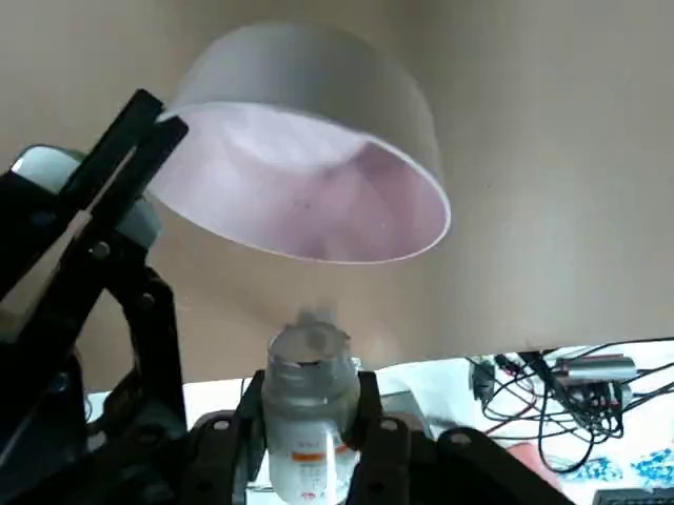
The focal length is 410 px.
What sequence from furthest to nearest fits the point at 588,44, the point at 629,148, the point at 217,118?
the point at 629,148 → the point at 588,44 → the point at 217,118

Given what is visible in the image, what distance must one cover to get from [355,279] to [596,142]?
12.10 inches

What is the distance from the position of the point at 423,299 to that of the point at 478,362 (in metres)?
0.17

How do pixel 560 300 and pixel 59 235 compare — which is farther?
pixel 560 300

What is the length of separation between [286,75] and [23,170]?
0.10m

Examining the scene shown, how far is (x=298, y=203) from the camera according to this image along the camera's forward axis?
0.27 m

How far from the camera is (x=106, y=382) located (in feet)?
2.36

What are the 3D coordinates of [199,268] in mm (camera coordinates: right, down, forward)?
(-184, 14, 538)

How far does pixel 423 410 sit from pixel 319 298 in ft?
1.07

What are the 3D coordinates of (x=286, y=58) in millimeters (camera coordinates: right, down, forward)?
(-18, -70, 141)

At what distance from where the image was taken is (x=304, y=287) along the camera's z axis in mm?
552

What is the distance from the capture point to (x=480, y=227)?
478 millimetres

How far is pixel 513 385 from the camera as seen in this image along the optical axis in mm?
673

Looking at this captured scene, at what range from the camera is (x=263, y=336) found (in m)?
0.62

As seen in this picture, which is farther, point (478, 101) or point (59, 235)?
point (478, 101)

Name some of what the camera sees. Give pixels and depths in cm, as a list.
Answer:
- pink bowl [305, 74]: 13.8 cm
- vitamin box [311, 458]: 12.1 cm

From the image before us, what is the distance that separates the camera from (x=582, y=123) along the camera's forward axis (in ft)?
1.30

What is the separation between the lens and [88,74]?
387 millimetres
